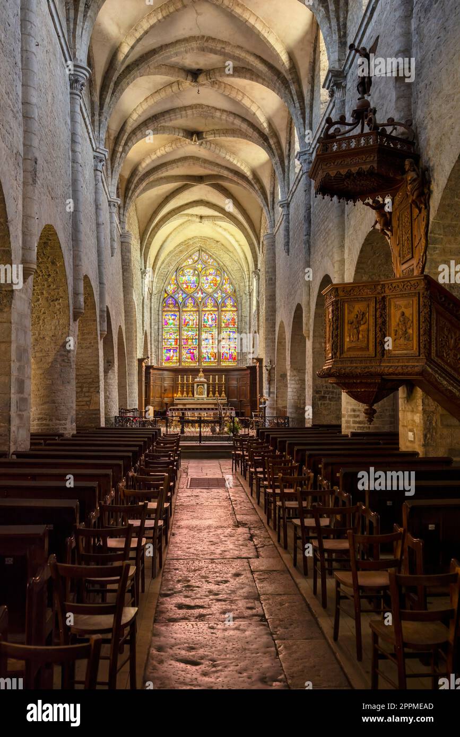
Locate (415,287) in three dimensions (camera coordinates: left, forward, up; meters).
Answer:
(-2.23, 7.18, 0.97)

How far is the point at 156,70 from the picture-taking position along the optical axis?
60.5 feet

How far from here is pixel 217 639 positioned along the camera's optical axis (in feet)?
14.5

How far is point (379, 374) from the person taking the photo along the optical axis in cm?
760

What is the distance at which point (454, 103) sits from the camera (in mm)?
7152

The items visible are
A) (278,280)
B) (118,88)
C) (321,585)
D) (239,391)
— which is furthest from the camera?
(239,391)

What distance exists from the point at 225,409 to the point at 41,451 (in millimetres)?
18652

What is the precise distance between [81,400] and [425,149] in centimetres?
1070

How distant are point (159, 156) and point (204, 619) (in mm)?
22566

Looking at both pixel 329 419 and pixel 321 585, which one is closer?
pixel 321 585

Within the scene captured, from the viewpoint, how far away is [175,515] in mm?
9172

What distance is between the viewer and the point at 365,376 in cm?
771

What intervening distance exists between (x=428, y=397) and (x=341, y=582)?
4400mm

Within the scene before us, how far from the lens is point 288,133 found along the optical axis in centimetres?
2045

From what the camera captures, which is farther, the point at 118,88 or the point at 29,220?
the point at 118,88

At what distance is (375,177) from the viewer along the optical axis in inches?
332

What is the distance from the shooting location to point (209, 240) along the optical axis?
1469 inches

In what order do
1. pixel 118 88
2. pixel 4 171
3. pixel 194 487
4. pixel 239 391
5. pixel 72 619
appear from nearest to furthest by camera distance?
pixel 72 619, pixel 4 171, pixel 194 487, pixel 118 88, pixel 239 391

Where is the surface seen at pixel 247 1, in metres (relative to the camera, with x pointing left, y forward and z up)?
(-0.45, 15.38, 9.44)

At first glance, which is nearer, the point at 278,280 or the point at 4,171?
the point at 4,171

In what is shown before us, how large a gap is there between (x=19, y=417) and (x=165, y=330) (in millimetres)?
29057

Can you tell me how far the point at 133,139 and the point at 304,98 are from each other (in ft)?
22.6

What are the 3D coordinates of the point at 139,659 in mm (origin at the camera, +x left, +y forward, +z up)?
(614, 4043, -1969)
